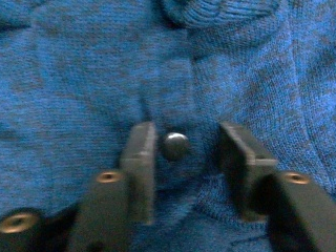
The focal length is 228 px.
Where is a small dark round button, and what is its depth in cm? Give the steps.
Position in the image: (174, 145)
Edges: (176, 132), (176, 159)
Size in the image = 159 − 132 = 27 px
Physical size ≈ 1.2 cm
Depth = focal length × physical size / size in the image = 228 × 1.2 / 27 = 10.1 cm
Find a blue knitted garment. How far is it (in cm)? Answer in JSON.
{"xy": [50, 79], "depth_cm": 10.0}
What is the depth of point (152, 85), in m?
0.102
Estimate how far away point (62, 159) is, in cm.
10.3
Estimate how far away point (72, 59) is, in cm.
9.7
